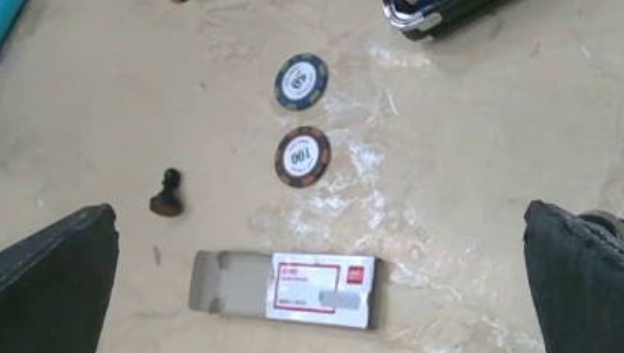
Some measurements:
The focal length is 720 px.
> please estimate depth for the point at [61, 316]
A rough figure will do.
12 cm
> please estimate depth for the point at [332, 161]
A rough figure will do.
44 cm
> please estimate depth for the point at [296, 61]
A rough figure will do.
47 cm
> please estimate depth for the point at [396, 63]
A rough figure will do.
43 cm
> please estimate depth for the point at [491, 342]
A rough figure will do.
36 cm
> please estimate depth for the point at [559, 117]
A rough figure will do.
37 cm
